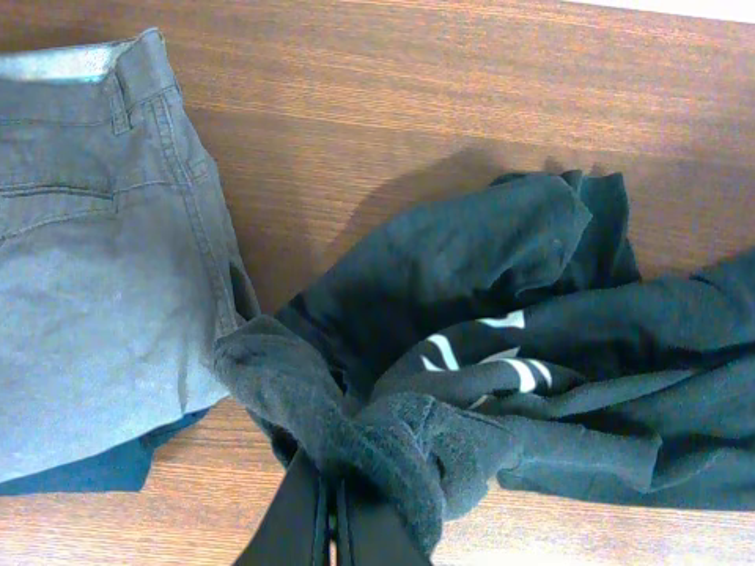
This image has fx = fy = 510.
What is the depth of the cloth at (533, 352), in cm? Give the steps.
True span ≈ 23.6 cm
Edge pixels: (514, 176), (549, 493)
Apparent span = √((549 - 514)² + (493 - 176)²) = 319 px
Depth = focal length × true span / apparent span = 510 × 23.6 / 319 = 37.7 cm
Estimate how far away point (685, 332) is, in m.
0.390
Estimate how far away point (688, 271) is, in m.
0.423
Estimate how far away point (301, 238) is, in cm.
40.7
